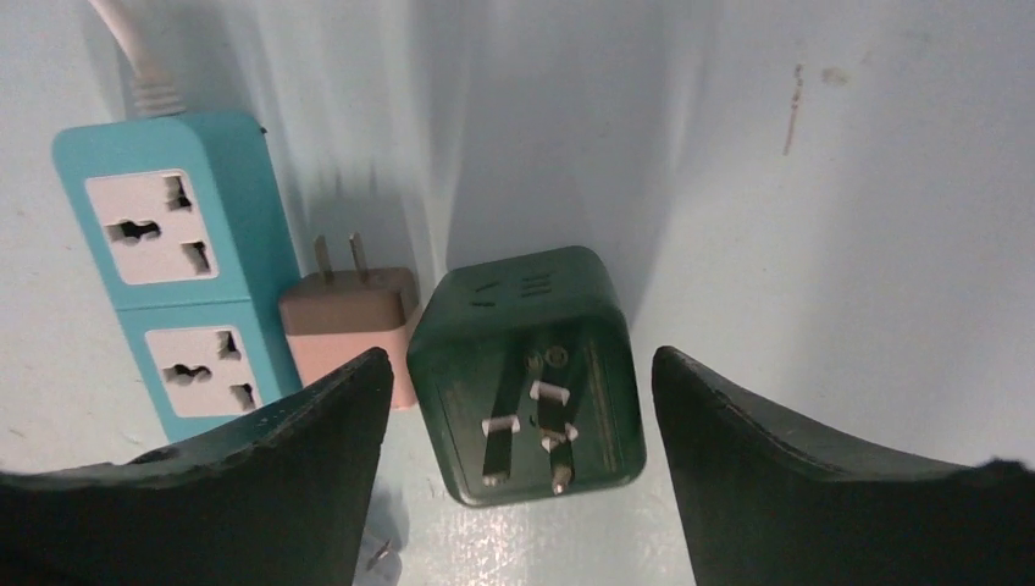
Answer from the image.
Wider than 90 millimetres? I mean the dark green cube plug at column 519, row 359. No.
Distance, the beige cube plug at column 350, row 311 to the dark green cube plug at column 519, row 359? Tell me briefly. ~66 millimetres
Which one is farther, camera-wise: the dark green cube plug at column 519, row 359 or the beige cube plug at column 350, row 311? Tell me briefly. The beige cube plug is farther.
